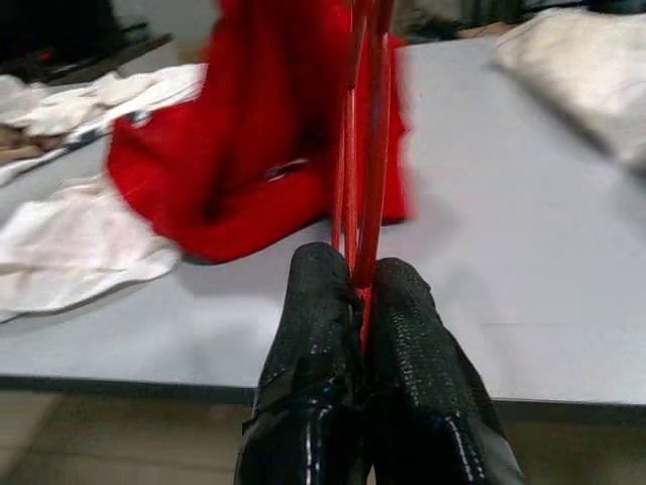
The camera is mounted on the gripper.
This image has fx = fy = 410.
What's the camera depth reading for the surface at (121,246)?
Answer: Roughly 11.7in.
Roughly how far is the surface at (476,216) from the surface at (75,366) in the actual scene?
Answer: Roughly 10.5in.
Estimate, in the real 3D scene, the distance from the surface at (122,309) to the surface at (482,300).
Answer: Roughly 8.5in.
How far off is the surface at (214,274) from the surface at (58,282)?
Answer: Roughly 4.0in.
What's the z-distance of the surface at (122,309) from the camera?
Answer: Roughly 10.1in.
So which is further, the surface at (214,274) or the surface at (75,366)?
Answer: The surface at (214,274).
Which is nearer to us in this shot, the surface at (476,216) or the surface at (482,300)?
Answer: The surface at (482,300).
Camera-to-surface at (58,282) range?
Answer: Roughly 10.5in.
